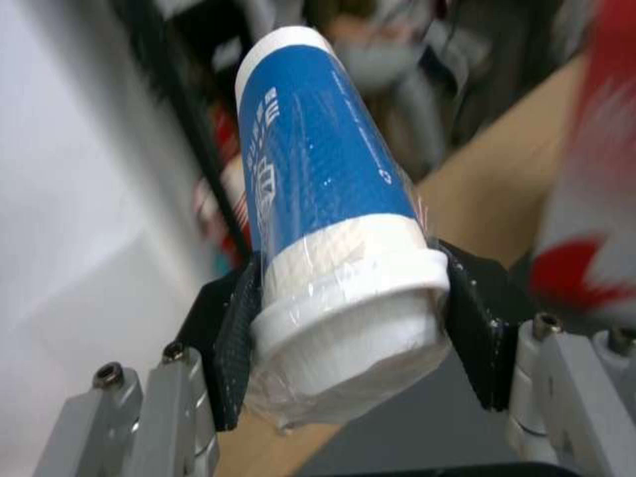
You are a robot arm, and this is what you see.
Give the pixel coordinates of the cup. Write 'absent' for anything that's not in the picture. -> (325, 199)
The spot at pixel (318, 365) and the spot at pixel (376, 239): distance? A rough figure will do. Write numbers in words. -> three centimetres
